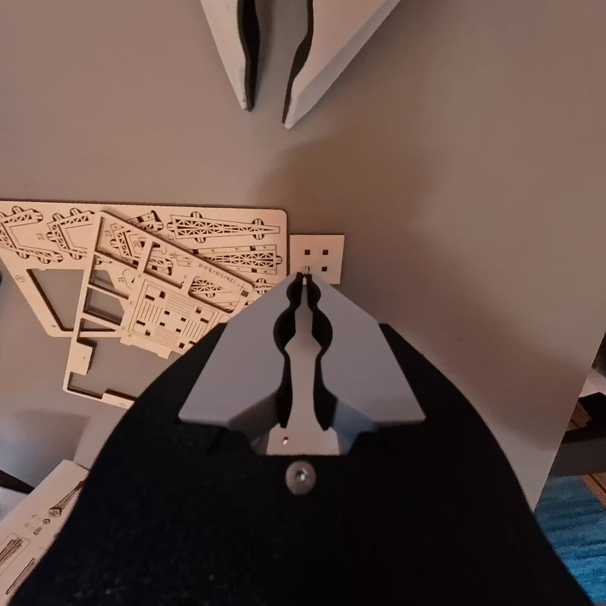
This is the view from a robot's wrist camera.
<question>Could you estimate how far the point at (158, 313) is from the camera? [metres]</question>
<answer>0.168</answer>
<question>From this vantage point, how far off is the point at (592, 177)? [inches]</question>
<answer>5.4</answer>
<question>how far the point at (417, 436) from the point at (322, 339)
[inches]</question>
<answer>1.9</answer>
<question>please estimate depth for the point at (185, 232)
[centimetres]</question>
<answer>14.4</answer>
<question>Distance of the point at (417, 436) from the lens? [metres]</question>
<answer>0.061</answer>
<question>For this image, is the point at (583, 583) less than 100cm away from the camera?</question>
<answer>nope</answer>
